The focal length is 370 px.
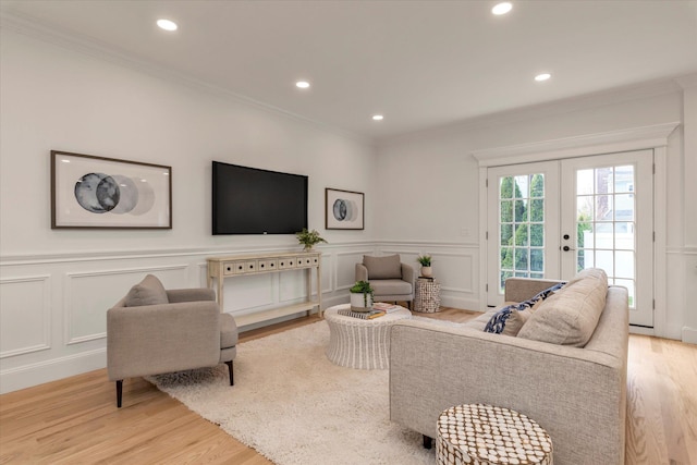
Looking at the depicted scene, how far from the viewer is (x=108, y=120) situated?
10.3 ft

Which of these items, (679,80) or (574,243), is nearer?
(679,80)

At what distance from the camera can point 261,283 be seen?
4.41 m

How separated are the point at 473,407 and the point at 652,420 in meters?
1.58

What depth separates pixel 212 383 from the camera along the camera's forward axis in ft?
8.96

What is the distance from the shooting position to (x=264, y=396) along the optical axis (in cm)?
253

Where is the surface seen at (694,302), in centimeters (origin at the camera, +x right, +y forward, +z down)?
(353, 375, 71)

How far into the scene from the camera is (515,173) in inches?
192

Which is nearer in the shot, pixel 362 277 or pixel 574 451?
pixel 574 451

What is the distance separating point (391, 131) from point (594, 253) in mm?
3169

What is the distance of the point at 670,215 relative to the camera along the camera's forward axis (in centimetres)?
390

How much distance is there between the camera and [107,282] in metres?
3.14

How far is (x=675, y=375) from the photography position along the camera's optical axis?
2959mm

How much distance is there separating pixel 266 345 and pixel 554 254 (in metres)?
3.62

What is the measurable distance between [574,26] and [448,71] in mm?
1063

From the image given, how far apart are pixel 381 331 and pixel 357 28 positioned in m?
2.36

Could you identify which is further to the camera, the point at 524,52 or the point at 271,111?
the point at 271,111

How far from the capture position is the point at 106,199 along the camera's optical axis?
3.12 m

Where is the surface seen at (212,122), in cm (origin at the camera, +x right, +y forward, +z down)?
(-145, 393, -118)

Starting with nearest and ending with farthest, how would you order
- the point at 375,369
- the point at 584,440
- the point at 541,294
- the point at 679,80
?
the point at 584,440 → the point at 541,294 → the point at 375,369 → the point at 679,80

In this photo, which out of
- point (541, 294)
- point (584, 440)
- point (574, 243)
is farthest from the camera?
point (574, 243)

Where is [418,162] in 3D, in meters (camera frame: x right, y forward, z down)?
(1.11, 5.77, -1.10)

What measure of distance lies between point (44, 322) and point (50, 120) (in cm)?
156
